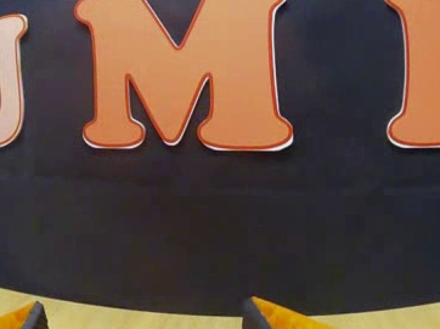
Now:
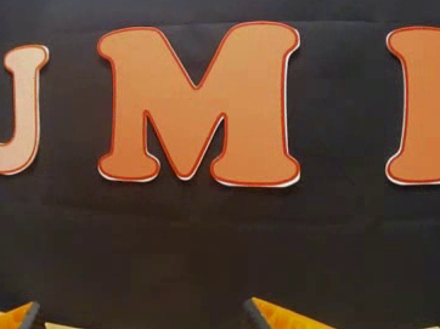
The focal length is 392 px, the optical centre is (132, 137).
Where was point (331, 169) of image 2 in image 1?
[327, 131]
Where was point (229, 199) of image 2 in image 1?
[220, 165]
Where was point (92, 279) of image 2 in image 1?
[86, 252]
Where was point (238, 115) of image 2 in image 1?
[224, 75]
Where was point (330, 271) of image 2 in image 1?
[330, 240]
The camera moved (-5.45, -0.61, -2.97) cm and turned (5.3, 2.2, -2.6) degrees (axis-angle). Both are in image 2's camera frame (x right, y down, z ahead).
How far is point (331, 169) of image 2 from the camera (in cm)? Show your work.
In image 1: (327, 131)
Lens distortion: too large to triangulate
Depth by eye ≈ 63.2 cm
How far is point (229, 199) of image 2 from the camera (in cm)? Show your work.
In image 1: (220, 165)
Lens distortion: too large to triangulate
Depth by eye ≈ 68.9 cm
